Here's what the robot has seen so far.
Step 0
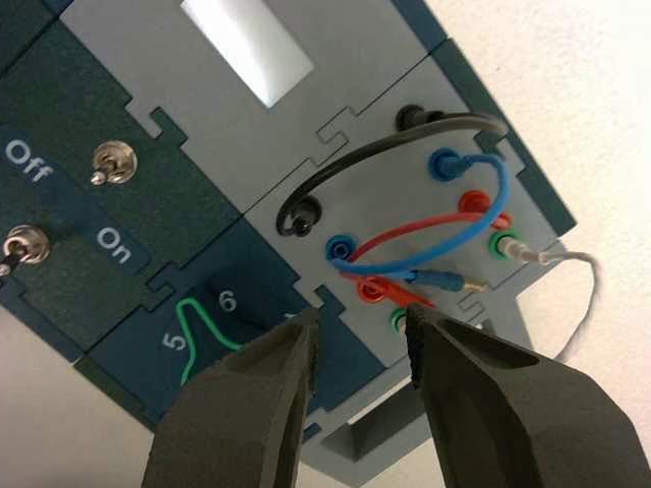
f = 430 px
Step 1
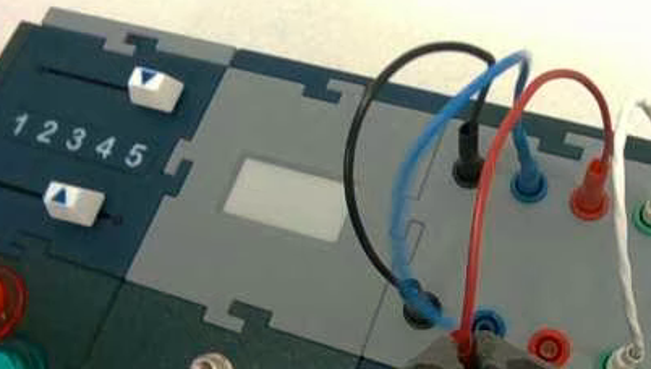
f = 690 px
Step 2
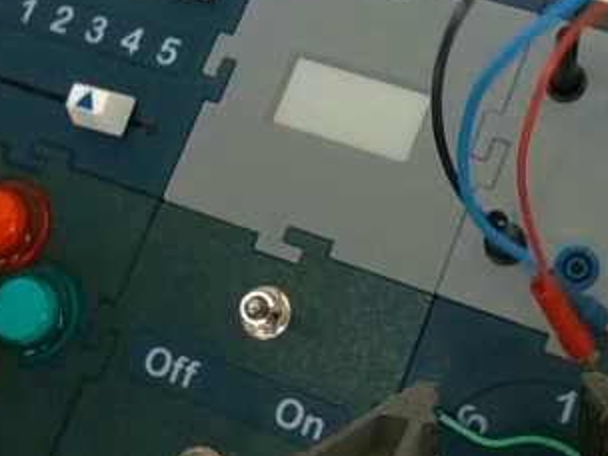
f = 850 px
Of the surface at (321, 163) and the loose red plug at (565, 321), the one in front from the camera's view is the loose red plug at (565, 321).
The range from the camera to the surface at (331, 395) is 263 millimetres.
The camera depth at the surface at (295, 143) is 289 millimetres.
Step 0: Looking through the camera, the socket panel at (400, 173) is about 180 millimetres away.
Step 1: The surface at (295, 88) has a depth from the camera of 294 millimetres.
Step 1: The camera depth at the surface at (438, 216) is 253 millimetres.
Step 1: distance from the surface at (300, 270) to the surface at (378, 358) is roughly 45 millimetres
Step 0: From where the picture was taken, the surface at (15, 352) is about 297 millimetres away.
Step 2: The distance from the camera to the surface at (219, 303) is 282 millimetres.
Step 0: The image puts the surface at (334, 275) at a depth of 192 millimetres.
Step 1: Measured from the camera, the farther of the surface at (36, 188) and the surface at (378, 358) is the surface at (36, 188).
